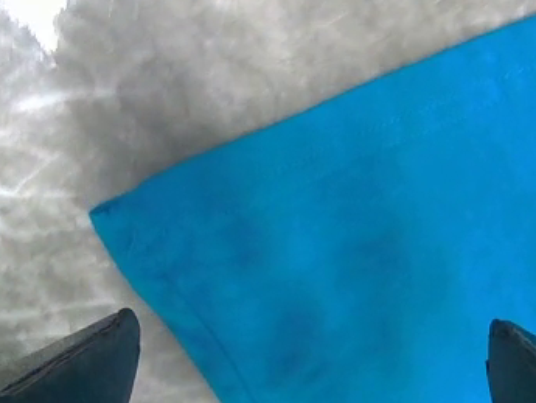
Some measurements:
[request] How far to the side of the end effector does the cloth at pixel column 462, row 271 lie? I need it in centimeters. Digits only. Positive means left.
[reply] -5.0
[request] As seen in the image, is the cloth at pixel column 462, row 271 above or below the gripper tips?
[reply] above
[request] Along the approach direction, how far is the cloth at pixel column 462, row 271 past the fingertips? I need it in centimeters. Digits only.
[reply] 5.2
